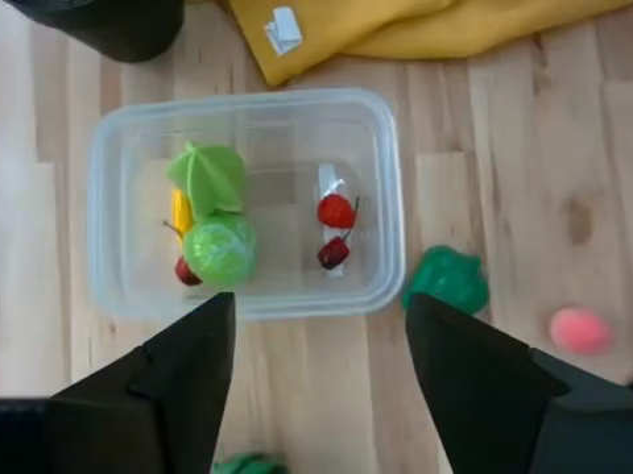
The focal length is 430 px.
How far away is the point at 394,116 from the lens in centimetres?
32.7

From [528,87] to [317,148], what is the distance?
6.49 inches

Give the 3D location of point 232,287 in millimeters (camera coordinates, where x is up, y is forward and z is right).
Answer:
(-37, 310, -62)

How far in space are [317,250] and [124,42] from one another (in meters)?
0.200

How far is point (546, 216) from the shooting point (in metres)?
0.319

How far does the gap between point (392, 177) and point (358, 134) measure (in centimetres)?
9.4

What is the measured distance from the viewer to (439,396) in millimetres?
90

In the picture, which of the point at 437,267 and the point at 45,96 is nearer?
the point at 437,267

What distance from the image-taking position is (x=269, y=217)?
1.033 ft

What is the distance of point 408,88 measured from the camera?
1.079 feet

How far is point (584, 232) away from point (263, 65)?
0.862ft

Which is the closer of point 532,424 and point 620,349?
point 532,424

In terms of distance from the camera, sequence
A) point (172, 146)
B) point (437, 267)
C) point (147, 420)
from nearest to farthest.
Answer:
point (147, 420), point (437, 267), point (172, 146)

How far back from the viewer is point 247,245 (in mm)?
277

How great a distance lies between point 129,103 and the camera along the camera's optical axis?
0.329 m

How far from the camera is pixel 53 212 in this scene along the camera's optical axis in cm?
31.9

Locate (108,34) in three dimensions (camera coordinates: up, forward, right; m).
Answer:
(0.133, 0.272, -0.137)

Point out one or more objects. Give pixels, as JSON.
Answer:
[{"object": "tupperware", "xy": [377, 184]}]
